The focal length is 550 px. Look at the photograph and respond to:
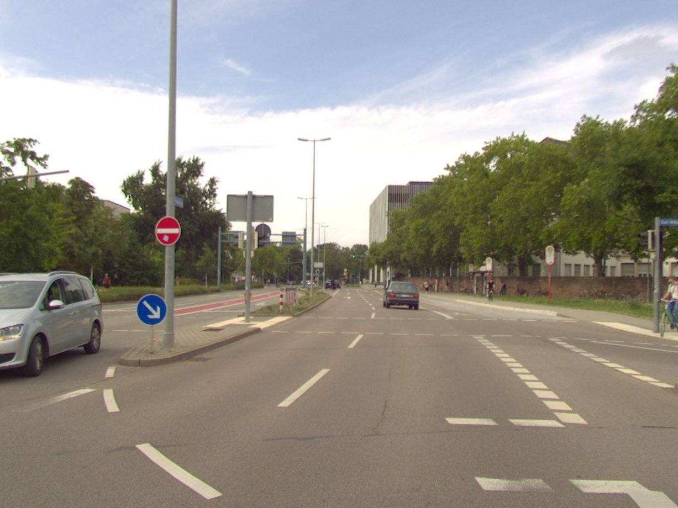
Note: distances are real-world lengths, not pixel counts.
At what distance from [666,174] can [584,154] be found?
80.6ft

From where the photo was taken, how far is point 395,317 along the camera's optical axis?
22.5 m

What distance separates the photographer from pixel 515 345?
12813 mm

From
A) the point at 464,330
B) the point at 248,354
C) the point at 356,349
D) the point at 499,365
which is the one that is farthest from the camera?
the point at 464,330

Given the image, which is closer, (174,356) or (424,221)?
(174,356)

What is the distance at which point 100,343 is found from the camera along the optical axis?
460 inches

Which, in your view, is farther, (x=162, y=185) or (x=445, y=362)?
(x=162, y=185)

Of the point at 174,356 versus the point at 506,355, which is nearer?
the point at 174,356

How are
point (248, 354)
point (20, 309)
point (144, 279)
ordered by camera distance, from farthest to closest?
1. point (144, 279)
2. point (248, 354)
3. point (20, 309)

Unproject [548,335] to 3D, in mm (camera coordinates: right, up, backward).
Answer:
(5701, -2177, -15575)

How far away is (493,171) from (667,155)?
142 feet

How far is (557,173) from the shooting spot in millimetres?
53382

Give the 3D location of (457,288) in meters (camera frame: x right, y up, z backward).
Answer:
(16.38, -4.78, -78.69)

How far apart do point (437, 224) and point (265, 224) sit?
5326 cm

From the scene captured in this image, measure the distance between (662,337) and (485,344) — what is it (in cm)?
676

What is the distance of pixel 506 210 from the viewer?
56025 mm

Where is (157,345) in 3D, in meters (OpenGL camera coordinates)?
(-3.61, -1.77, -10.62)

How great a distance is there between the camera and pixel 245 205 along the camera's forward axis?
19.6 meters

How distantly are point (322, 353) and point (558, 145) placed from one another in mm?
50783

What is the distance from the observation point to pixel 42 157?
40584mm

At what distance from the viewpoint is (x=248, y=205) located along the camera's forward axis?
19.4 m

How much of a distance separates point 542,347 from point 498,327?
5414mm

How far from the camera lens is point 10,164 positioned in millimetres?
39063
